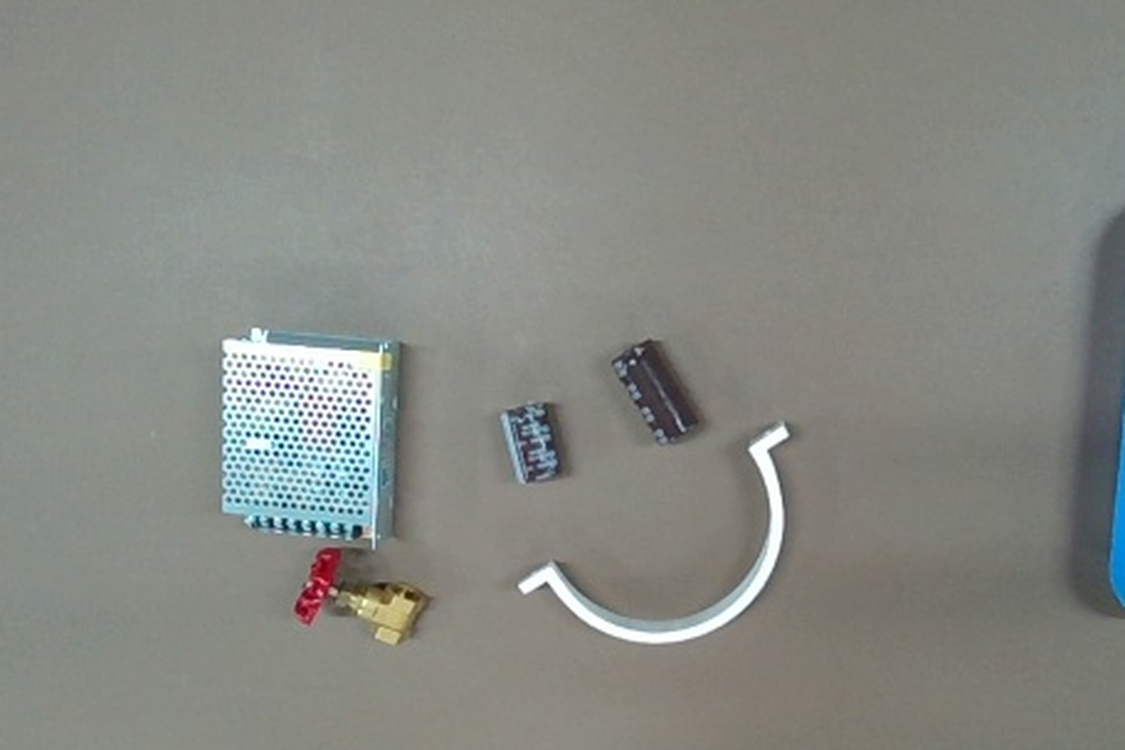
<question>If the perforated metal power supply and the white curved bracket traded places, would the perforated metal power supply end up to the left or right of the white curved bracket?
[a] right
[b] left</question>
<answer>a</answer>
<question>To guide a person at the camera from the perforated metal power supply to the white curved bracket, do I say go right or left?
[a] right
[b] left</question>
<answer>a</answer>
